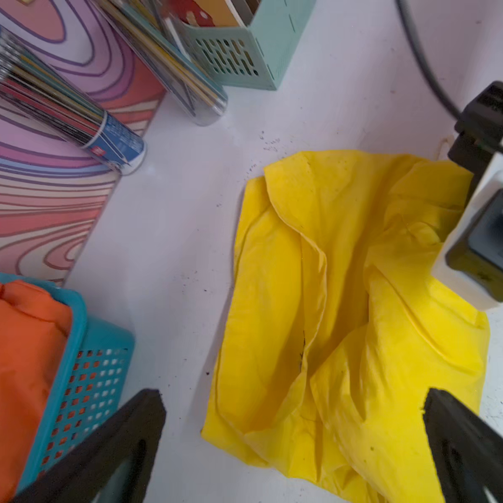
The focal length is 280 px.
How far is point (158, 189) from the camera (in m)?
0.43
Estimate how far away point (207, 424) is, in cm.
28.9
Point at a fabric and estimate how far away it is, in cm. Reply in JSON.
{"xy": [341, 376], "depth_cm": 22.2}
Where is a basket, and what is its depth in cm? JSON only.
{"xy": [92, 371], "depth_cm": 29.3}
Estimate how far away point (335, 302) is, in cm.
28.6
